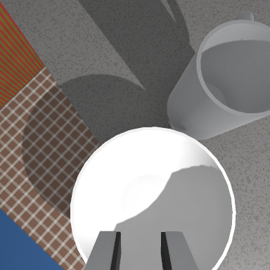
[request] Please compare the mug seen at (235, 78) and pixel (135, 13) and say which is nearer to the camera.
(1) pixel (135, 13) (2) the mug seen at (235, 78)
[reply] (2) the mug seen at (235, 78)
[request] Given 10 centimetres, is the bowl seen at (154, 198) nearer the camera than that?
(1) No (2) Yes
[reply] (1) No
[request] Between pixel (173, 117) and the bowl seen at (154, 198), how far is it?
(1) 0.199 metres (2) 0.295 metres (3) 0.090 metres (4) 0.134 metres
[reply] (3) 0.090 metres
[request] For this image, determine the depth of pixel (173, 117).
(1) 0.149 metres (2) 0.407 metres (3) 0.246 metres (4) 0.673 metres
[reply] (3) 0.246 metres
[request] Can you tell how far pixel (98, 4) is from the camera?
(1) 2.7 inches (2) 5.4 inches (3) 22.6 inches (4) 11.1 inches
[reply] (4) 11.1 inches
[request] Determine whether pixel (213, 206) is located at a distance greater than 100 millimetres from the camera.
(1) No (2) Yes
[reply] (2) Yes
